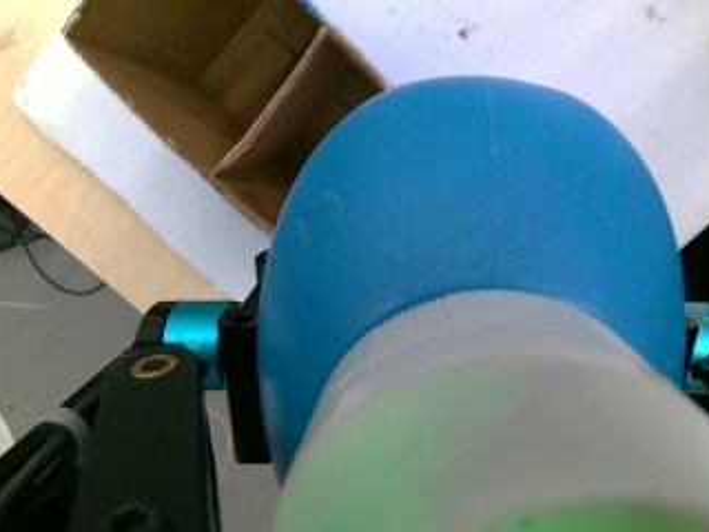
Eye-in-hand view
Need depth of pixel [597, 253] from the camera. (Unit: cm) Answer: 8.1 centimeters
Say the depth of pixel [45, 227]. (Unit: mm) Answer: 485 millimeters
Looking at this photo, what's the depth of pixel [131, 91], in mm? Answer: 266 millimeters
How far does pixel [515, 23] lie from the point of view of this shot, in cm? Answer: 36.7 centimeters
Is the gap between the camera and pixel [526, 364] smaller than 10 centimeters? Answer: Yes
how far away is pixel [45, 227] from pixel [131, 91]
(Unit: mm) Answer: 287 millimeters
